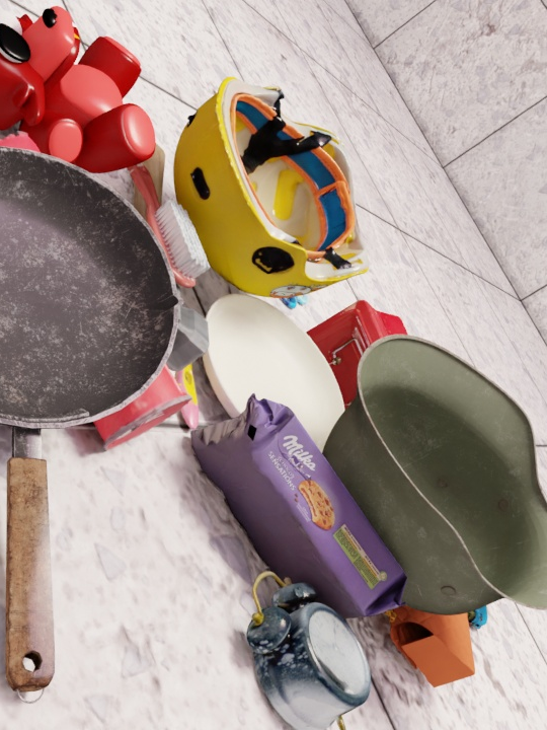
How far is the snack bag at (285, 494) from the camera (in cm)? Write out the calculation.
Edges: (247, 400), (392, 609)
True size parallel to the image plane ≈ 20.7 cm
Size in the image = √((392 - 247)² + (609 - 400)²) = 254 px
Focal length ≈ 930 px
Distance = focal length × true size / size in the image = 930 × 20.7 / 254 = 75.8 cm
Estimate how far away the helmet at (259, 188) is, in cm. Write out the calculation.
Edges: (270, 88), (270, 297)
True size parallel to the image plane ≈ 20.9 cm
Size in the image = 297 - 88 = 209 px
Distance = focal length × true size / size in the image = 930 × 20.9 / 209 = 93.0 cm
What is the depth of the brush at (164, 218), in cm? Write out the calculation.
Edges: (134, 166), (193, 286)
True size parallel to the image plane ≈ 12.1 cm
Size in the image = √((193 - 134)² + (286 - 166)²) = 134 px
Distance = focal length × true size / size in the image = 930 × 12.1 / 134 = 84.0 cm
